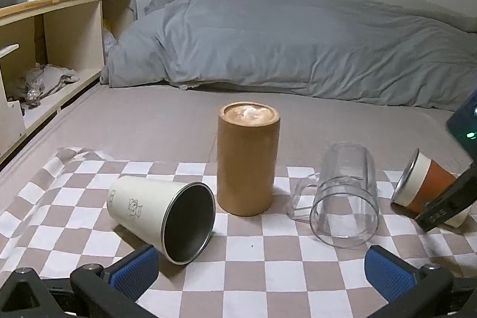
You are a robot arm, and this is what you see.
The true width of the tall tan cylinder is 7cm.
The actual length of the tall tan cylinder is close to 14cm.
Between the checkered cloth and the white steel cup, the one more in the foreground is the white steel cup.
The tall tan cylinder and the wooden shelf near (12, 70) differ in depth, and the closer of them is the tall tan cylinder.
The range from the camera to the grey duvet is 94cm.
